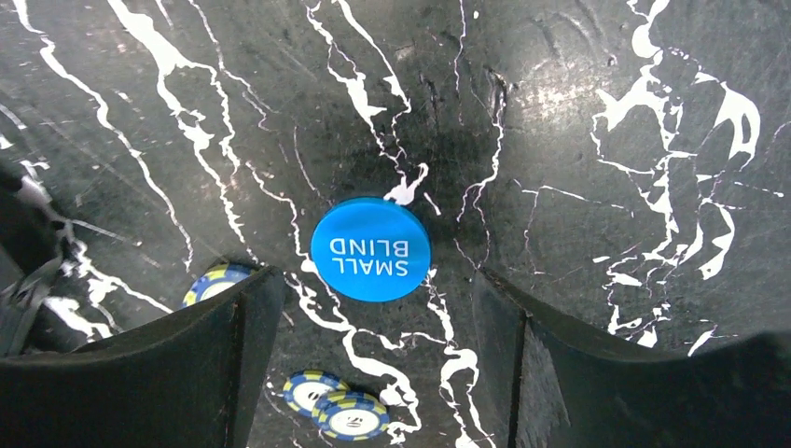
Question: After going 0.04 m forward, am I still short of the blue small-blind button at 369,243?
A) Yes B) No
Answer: B

